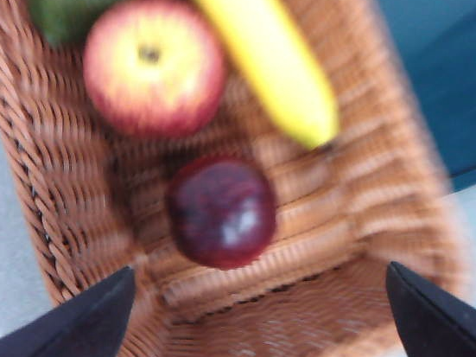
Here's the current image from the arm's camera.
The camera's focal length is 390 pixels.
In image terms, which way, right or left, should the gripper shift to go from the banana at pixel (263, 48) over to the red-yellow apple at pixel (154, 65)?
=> left
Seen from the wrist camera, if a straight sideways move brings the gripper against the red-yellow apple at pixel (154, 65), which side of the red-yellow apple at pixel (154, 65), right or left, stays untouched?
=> left
